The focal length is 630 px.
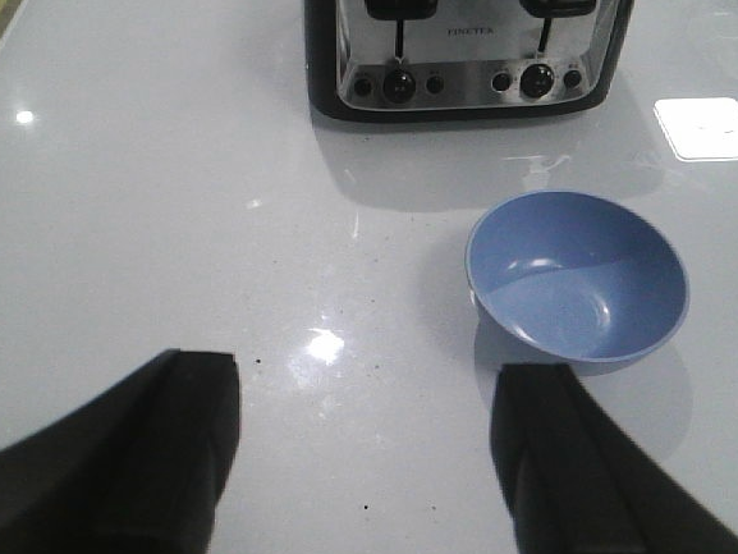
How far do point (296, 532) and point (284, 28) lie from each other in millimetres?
503

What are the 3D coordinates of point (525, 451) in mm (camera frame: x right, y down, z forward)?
(23, 25, 93)

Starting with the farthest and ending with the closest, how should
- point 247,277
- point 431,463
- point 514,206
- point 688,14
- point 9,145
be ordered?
point 688,14 → point 9,145 → point 247,277 → point 514,206 → point 431,463

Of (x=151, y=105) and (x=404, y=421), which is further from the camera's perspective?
(x=151, y=105)

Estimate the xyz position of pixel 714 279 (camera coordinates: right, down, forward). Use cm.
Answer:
(24.7, 0.2, 45.0)

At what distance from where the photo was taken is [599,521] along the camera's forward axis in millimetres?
76

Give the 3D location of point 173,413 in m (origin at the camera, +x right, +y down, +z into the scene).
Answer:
(-0.030, 0.021, 0.097)

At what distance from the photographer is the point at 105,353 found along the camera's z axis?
42.0 centimetres

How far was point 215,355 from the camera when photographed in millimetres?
114

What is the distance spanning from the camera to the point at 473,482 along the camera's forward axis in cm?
36.5

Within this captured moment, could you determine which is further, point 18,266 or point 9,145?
point 9,145

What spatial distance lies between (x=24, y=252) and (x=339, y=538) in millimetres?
314

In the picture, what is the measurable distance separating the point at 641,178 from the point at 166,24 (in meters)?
0.496

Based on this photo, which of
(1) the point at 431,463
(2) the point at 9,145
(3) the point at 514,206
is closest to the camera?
(1) the point at 431,463

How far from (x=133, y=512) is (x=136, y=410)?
0.70 inches

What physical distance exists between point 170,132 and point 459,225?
270 millimetres

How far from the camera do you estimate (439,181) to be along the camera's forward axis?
514 mm

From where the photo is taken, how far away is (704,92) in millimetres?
579

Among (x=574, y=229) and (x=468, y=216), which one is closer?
(x=574, y=229)

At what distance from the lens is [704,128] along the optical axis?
21.57 inches

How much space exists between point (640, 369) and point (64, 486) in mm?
398

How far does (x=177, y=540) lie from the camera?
78 millimetres

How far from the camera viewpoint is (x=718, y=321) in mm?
429
